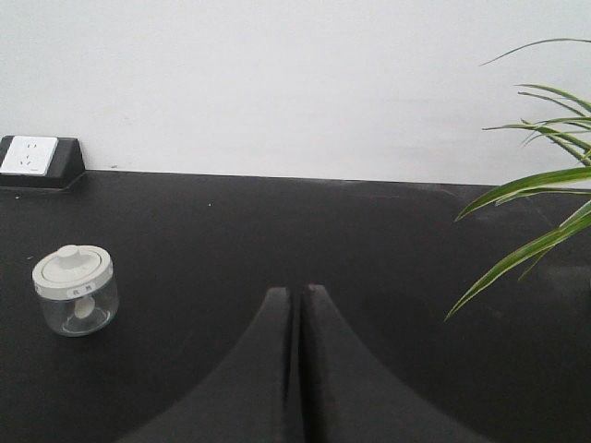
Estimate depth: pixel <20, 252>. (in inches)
26.4 in
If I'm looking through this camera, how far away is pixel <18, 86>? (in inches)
33.5 in
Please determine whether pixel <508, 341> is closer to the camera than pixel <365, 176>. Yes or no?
yes
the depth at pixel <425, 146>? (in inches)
34.4 in
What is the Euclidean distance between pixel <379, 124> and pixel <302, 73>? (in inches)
6.8 in
